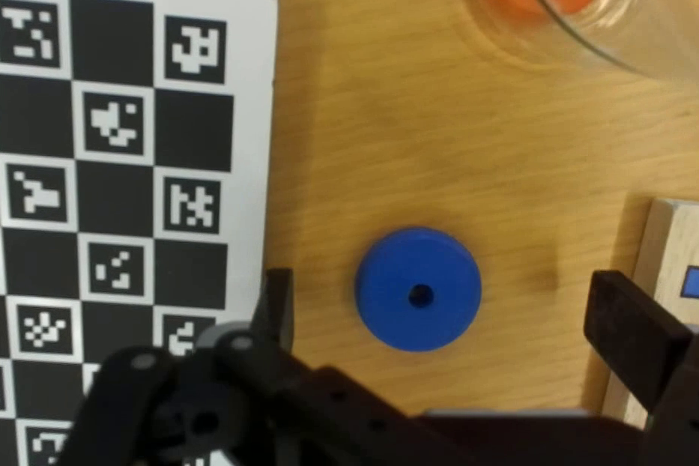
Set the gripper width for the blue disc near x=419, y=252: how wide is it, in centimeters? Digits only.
3.8
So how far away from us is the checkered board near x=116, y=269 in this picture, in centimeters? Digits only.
15.1
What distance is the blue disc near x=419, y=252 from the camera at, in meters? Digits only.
0.160
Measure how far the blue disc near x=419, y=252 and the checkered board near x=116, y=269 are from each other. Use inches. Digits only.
3.4
